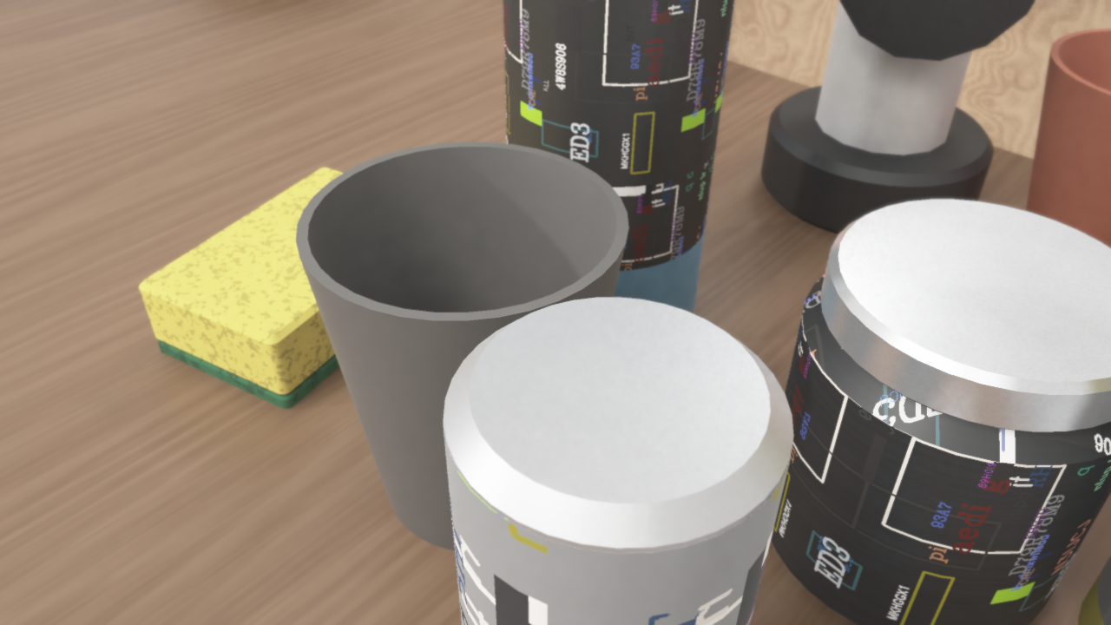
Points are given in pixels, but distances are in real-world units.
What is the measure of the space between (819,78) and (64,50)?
0.648 m

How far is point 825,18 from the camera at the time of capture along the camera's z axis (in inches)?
33.52

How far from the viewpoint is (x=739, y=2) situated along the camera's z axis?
35.59 inches

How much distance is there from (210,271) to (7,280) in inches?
4.54

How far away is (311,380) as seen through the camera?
0.328 meters

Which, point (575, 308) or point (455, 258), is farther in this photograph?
point (455, 258)

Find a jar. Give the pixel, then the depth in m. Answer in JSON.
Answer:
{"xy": [948, 415], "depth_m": 0.206}

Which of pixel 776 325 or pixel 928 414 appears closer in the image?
pixel 928 414

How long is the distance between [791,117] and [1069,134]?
4.59 inches

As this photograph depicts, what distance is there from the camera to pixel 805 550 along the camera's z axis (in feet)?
0.832

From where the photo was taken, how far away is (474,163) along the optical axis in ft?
0.891

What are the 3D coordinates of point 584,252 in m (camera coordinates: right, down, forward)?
(0.008, -0.018, 0.265)

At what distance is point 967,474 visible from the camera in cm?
20.6

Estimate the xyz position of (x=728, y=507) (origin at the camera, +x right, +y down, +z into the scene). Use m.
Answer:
(0.023, 0.026, 0.122)

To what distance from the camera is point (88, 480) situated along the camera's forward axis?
297 mm

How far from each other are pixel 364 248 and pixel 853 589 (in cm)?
16.6

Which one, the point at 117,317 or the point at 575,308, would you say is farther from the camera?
the point at 117,317

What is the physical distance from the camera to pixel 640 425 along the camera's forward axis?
0.130 meters
